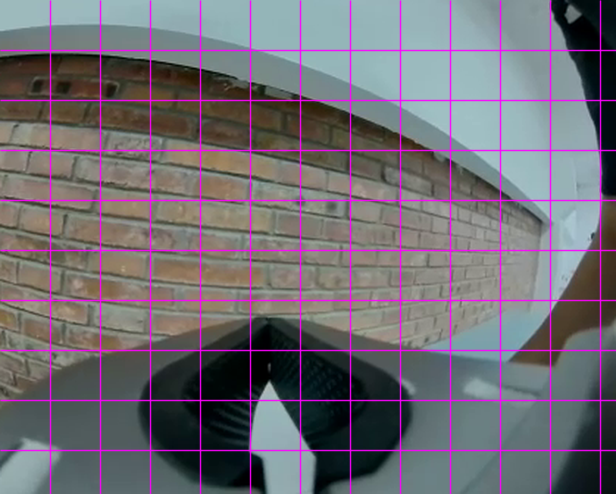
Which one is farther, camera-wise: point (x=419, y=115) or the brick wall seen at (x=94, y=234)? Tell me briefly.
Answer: The farther one is point (x=419, y=115).
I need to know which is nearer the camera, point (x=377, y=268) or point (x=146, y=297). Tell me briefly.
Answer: Point (x=146, y=297) is closer to the camera.
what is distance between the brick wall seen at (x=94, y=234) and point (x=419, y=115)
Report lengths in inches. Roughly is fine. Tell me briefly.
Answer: Estimated: 29 inches.
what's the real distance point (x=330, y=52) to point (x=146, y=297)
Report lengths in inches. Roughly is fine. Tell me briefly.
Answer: Around 23 inches.
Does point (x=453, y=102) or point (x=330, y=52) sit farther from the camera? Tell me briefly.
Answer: I'd go with point (x=453, y=102).
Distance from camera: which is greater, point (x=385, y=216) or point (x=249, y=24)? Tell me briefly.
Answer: Point (x=385, y=216) is more distant.
